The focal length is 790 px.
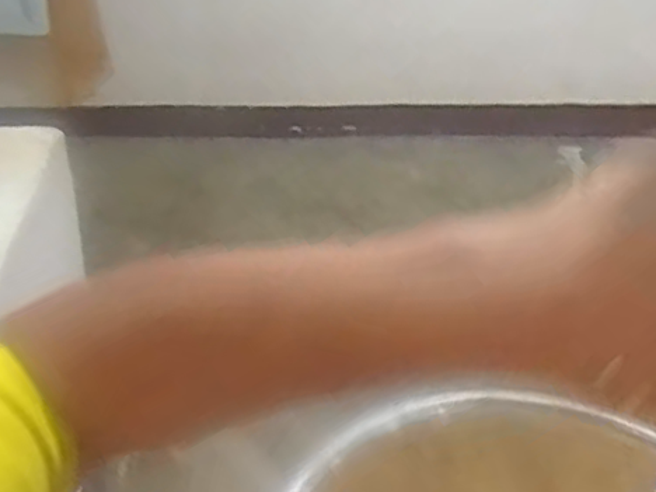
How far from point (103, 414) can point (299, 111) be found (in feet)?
8.27

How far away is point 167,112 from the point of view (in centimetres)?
278.0

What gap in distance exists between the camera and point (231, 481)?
1664 mm

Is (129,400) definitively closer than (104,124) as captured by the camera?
Yes

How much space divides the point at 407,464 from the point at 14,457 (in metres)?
0.70

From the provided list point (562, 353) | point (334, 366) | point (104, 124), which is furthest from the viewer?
point (104, 124)

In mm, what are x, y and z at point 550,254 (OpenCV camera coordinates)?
(74, 2, 277)

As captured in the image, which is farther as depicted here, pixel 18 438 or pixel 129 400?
pixel 129 400

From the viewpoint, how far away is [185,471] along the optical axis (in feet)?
5.54

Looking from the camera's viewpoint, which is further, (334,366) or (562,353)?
(334,366)

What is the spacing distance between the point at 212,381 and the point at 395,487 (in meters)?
0.65

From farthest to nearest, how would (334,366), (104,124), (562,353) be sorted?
(104,124) → (334,366) → (562,353)

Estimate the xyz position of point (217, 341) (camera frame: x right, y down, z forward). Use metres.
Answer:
(-0.044, 0.037, 0.314)

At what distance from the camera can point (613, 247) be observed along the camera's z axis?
0.26m

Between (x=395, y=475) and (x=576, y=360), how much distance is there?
0.71 meters

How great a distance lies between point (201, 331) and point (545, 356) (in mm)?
127

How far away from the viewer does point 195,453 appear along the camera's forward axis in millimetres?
1699

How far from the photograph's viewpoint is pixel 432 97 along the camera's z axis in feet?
8.88

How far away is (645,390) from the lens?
9.76 inches

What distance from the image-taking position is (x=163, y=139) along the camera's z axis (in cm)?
280.5

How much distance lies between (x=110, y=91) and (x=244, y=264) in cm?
255.4

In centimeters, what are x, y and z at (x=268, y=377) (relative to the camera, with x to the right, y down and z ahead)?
(-2.5, 5.4, 32.9)

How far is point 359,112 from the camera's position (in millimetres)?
2790
